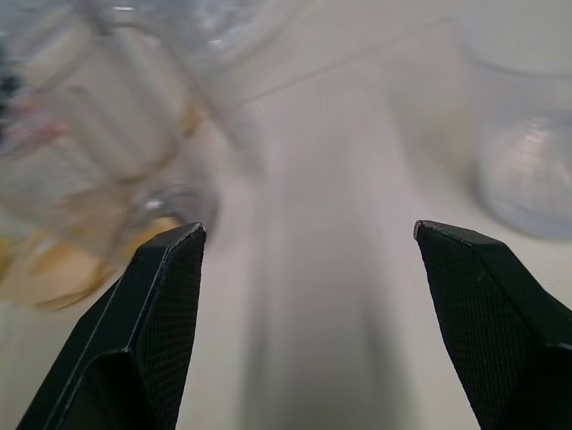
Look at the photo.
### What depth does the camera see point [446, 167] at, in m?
0.254 m

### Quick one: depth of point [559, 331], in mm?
59 mm

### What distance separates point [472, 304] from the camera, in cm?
7.5 cm

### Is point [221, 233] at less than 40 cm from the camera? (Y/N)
Y

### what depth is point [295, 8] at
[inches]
20.0 in

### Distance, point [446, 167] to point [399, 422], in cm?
15.5 cm

